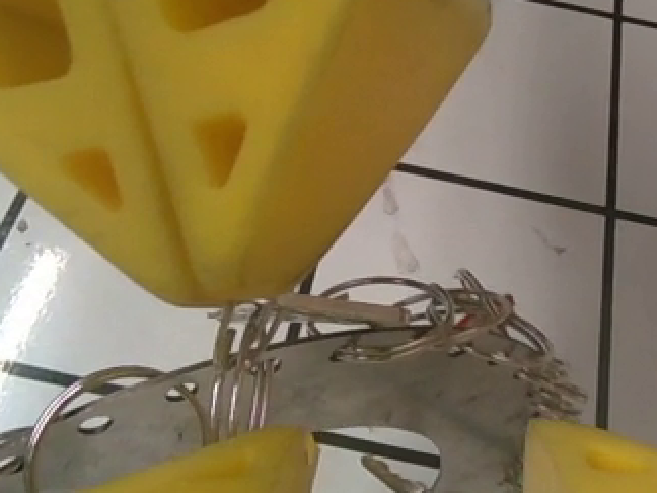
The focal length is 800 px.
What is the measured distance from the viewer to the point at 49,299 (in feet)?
0.853

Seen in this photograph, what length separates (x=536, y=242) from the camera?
277 mm

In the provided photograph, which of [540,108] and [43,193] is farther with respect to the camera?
[540,108]

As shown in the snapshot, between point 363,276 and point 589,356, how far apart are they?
0.255 feet

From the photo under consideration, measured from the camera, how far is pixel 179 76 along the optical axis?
65 millimetres

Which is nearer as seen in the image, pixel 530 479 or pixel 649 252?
pixel 530 479

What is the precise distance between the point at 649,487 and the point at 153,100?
5.6 cm

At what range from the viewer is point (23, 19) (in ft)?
0.246

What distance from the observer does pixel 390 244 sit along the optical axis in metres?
0.274

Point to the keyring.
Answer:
[402,408]

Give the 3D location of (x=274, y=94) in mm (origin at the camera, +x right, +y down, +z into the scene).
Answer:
(-4, -12, 62)

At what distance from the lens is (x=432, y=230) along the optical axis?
277 millimetres

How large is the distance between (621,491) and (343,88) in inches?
1.74

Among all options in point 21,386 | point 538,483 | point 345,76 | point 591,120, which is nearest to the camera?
point 345,76

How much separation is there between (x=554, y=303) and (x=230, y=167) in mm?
217

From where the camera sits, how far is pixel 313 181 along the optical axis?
70mm

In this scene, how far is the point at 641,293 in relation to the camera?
10.59 inches

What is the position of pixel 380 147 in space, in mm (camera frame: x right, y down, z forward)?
(5, -10, 76)
